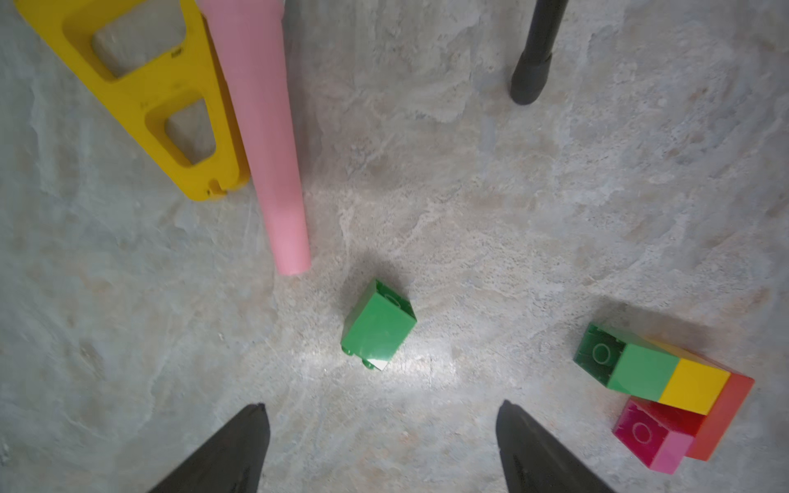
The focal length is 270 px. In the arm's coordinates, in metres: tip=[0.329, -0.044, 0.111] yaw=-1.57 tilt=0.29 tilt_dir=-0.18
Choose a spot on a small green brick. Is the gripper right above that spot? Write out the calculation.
Small green brick: pixel (382, 321)
Spot straight below the gripper: (377, 325)
Error right in the picture ≈ 0.003 m
Error up in the picture ≈ 0.002 m
Picture right, in the arm's axes = (cos(yaw), sin(yaw)) = (cos(-1.57), sin(-1.57)) = (0.001, -1.000)
Picture up, in the arm's axes = (-sin(yaw), cos(yaw)) = (1.000, 0.001)
Move = error right * picture right + error up * picture up = 0.003 * (0.001, -1.000) + 0.002 * (1.000, 0.001) = (0.002, -0.003) m
Goal = tip + move = (0.329, -0.044) + (0.002, -0.003) = (0.331, -0.047) m
Length of the move = sqrt(0.002^2 + (-0.003)^2) = 0.004 m
Lined up (within 0.02 m)? 0.004 < 0.02, so yes
